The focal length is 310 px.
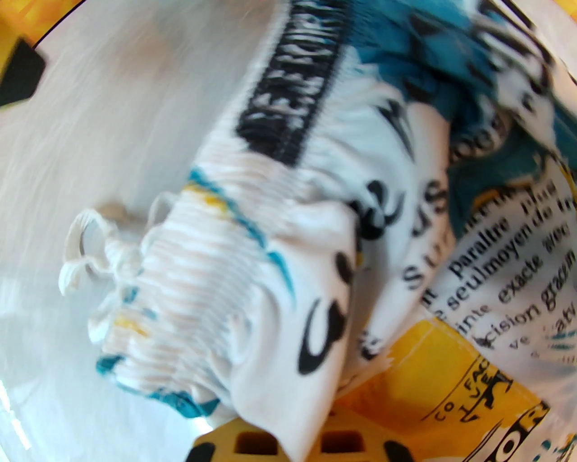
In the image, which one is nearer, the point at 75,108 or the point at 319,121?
the point at 319,121

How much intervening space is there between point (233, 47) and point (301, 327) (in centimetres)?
13.7

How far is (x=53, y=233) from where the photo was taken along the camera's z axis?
119mm

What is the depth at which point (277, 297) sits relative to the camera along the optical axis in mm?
68

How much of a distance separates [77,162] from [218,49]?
0.095 meters

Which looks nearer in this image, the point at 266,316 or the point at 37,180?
the point at 266,316

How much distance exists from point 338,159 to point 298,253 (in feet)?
0.082

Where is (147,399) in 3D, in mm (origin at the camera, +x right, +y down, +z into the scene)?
(-58, 63, 101)

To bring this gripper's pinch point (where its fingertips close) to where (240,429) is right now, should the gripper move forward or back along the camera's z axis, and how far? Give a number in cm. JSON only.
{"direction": "back", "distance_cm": 2.4}

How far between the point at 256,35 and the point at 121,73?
0.082m

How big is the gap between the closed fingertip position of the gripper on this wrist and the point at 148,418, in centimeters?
6.6

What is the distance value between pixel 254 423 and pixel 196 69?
149 mm

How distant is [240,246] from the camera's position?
0.230ft

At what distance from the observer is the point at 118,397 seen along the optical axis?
10.3cm

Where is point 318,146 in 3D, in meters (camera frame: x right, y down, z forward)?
(0.007, -0.024, 0.072)

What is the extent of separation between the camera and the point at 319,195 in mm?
71

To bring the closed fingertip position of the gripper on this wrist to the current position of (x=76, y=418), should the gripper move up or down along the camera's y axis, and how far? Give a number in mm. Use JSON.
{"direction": "down", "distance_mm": 39}

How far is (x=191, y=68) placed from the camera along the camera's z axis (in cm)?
12.6

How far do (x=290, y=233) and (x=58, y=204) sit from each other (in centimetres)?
13.5

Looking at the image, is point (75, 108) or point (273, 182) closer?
point (273, 182)

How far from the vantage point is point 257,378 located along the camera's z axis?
65 millimetres

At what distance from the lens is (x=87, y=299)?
0.111 metres

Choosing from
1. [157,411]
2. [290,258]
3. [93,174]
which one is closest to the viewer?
[290,258]

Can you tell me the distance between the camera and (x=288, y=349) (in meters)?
0.064

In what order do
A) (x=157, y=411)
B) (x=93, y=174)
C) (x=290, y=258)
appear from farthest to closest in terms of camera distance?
(x=93, y=174), (x=157, y=411), (x=290, y=258)

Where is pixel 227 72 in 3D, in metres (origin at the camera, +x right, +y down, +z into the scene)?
(-0.029, -0.081, 0.123)

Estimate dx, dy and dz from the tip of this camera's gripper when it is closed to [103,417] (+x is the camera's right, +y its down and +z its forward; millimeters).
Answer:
(-89, 31, 12)
